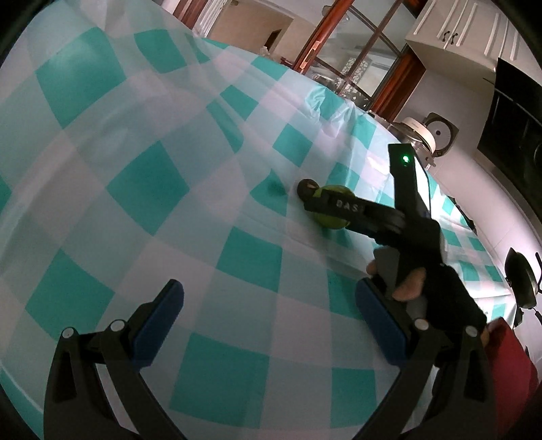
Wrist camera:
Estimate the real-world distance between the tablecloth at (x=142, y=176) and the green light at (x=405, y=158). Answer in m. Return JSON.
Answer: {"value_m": 0.236}
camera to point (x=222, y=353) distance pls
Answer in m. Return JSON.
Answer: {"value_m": 0.112}
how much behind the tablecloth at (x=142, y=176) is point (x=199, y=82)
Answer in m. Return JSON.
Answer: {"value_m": 0.045}
